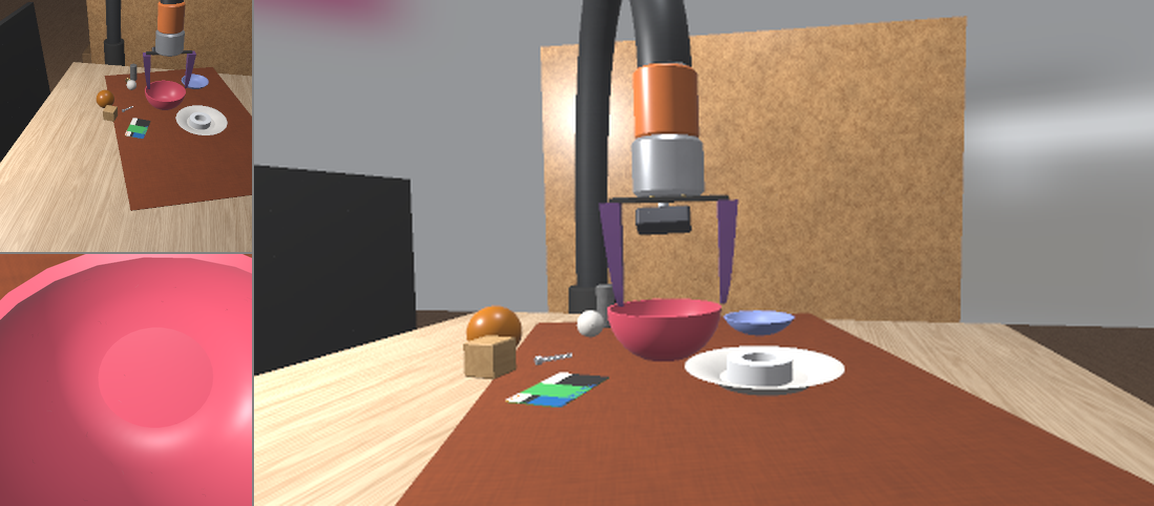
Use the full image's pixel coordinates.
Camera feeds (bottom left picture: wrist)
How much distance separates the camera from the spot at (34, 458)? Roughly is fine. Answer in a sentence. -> The camera is 141 mm from the spot at (34, 458).
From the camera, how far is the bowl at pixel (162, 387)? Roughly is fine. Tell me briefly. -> About 150 mm.
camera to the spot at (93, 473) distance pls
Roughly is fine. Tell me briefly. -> Looks like 156 mm.
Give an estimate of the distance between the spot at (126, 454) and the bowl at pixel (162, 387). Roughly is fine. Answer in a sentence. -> My estimate is 36 mm.
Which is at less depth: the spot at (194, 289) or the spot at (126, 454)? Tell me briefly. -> Going with the spot at (194, 289).
